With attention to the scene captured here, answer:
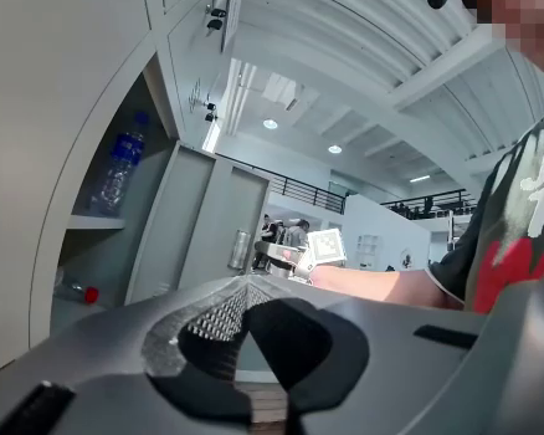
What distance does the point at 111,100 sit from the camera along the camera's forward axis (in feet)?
0.361

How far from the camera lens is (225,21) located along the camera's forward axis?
30.1 cm

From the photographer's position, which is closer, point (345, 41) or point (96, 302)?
point (96, 302)

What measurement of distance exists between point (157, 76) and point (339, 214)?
25.898ft

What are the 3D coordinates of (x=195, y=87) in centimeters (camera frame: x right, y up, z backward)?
(-16.1, 28.2, -32.8)

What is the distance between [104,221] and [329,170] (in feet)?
24.968

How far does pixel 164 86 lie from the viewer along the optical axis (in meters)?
0.198

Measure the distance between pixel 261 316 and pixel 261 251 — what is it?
1.111 ft

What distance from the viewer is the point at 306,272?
1.250 ft

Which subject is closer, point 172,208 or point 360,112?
point 172,208

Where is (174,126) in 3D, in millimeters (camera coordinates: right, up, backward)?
(-190, 179, -311)

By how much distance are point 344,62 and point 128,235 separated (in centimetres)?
208.8

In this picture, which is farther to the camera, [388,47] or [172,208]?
[388,47]

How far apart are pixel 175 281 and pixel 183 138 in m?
0.343

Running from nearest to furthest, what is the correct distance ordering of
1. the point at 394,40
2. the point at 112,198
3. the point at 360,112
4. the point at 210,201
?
the point at 112,198 → the point at 210,201 → the point at 394,40 → the point at 360,112

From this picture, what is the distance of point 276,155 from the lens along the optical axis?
6.708 meters

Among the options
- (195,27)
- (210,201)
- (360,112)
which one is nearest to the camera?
(195,27)

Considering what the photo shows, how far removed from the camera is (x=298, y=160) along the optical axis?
6956mm

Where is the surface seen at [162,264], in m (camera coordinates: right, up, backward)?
(-0.246, -0.114, -0.386)

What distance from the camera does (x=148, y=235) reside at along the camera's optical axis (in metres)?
0.361

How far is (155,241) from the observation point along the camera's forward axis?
0.376 m

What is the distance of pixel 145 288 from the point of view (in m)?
0.368

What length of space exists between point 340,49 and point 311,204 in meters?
6.070
